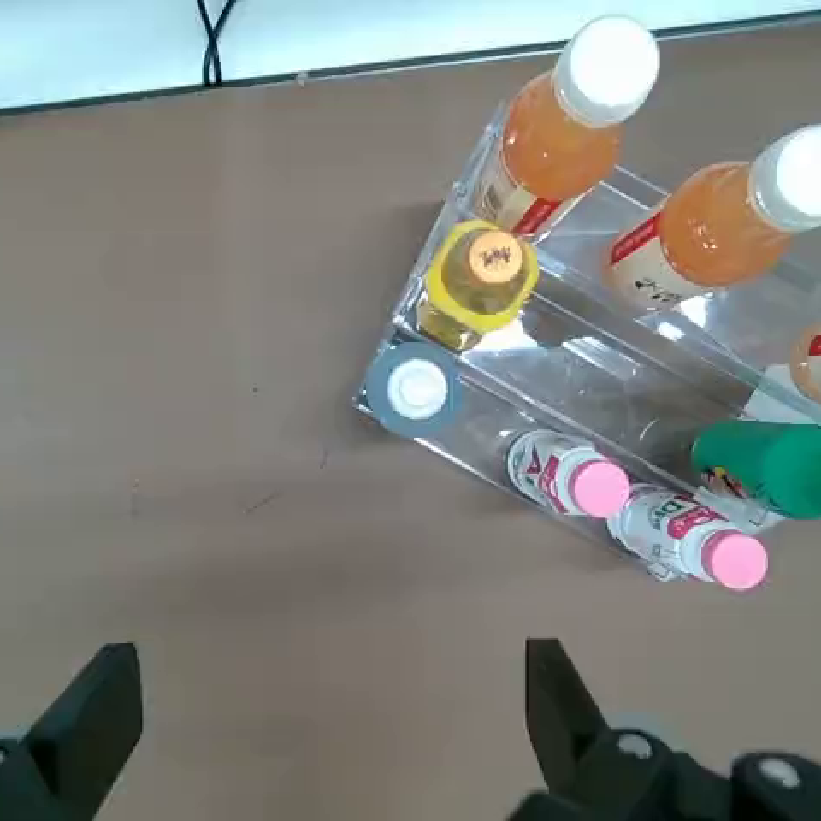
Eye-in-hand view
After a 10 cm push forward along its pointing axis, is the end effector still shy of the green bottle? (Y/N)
Y.
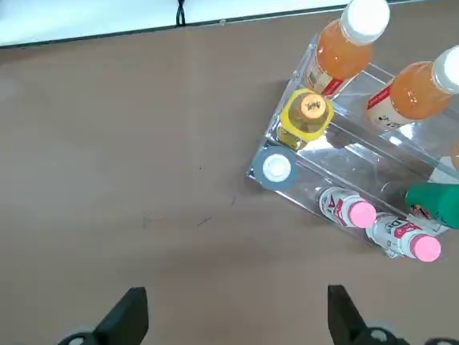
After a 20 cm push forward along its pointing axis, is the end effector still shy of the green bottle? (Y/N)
Y.
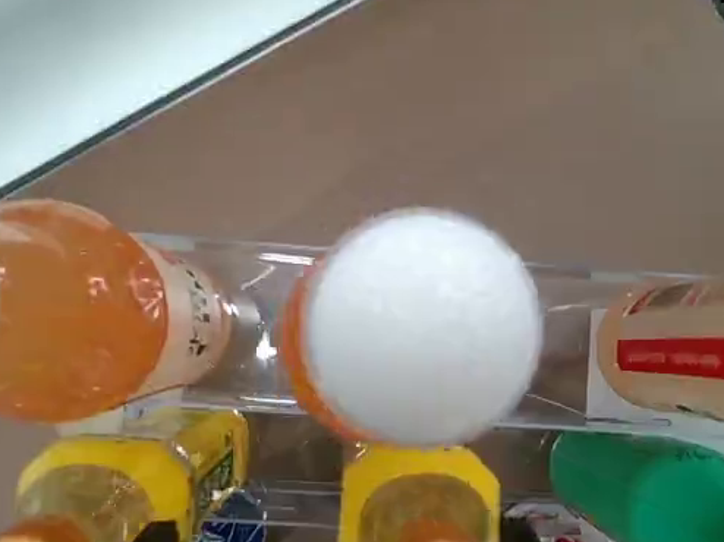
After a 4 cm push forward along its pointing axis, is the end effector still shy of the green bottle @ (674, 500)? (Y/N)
Y.
